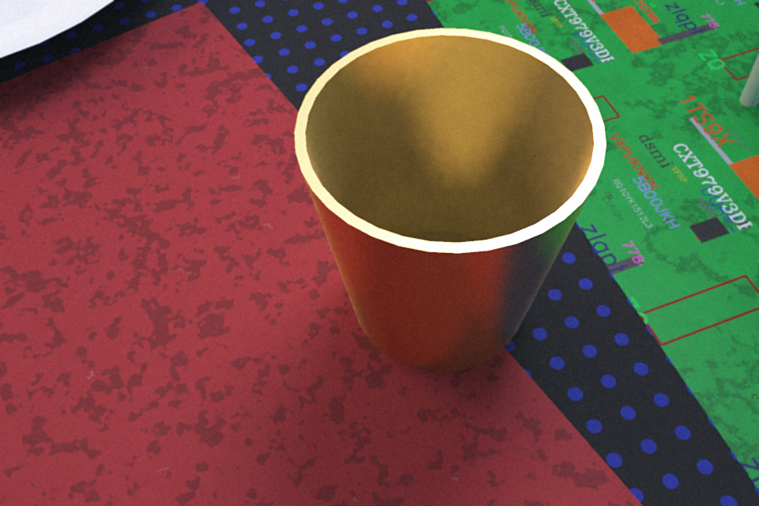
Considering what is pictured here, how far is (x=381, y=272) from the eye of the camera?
9.53 inches

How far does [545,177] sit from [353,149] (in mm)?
63

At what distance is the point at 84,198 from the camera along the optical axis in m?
0.348

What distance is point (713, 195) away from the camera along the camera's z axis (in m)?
1.276

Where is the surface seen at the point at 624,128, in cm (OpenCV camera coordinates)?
(38.1, -19.4, 136.1)

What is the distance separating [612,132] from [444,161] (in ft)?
3.654

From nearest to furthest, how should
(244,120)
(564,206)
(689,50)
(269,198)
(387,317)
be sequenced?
(564,206) < (387,317) < (269,198) < (244,120) < (689,50)

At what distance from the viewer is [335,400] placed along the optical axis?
0.960ft

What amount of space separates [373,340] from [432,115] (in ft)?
0.259

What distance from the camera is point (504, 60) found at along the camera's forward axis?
0.894ft

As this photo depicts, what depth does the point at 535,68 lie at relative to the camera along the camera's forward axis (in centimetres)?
26.7

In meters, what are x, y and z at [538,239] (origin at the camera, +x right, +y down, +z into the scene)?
(0.041, -0.004, 0.227)

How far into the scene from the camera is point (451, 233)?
0.329m

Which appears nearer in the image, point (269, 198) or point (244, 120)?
point (269, 198)

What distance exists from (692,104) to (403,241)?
1285 mm

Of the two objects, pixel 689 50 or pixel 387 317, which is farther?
pixel 689 50

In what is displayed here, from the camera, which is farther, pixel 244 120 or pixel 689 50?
pixel 689 50

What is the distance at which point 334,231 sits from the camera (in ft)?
0.798

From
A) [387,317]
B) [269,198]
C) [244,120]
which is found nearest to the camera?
[387,317]

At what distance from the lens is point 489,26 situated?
151.3 cm

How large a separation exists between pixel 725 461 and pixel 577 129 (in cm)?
11.7

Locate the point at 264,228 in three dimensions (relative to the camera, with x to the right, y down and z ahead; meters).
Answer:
(-0.044, -0.009, 0.337)
